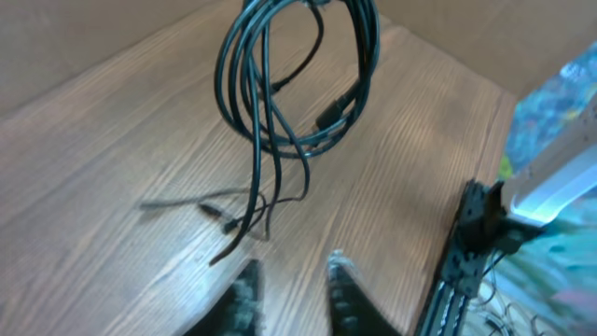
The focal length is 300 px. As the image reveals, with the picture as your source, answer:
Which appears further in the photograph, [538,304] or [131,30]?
[538,304]

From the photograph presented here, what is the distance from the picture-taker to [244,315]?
66 mm

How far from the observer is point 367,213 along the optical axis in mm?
560

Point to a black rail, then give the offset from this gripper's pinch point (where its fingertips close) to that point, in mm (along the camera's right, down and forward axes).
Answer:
[467,252], offset (296, 113, 432)

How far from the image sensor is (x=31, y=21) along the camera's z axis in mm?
457

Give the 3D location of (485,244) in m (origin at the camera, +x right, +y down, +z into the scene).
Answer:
(0.292, 0.119, 0.472)

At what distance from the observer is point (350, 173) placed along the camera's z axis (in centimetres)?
59.5

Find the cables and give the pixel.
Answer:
(298,84)

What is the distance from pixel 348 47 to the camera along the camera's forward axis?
2.605ft

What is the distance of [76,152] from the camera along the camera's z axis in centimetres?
49.2

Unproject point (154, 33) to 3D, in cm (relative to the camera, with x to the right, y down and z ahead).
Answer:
(-31.9, -29.8, 66.2)

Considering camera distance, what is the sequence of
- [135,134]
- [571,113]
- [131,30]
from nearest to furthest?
[135,134] → [131,30] → [571,113]

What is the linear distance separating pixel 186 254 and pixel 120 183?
16.0 centimetres

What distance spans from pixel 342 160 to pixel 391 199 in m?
0.121

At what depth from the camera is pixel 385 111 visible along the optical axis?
70.4 centimetres

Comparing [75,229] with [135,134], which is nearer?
[75,229]

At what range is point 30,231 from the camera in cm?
42.1

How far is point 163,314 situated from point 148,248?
0.312ft

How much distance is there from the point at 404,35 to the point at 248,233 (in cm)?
74.6
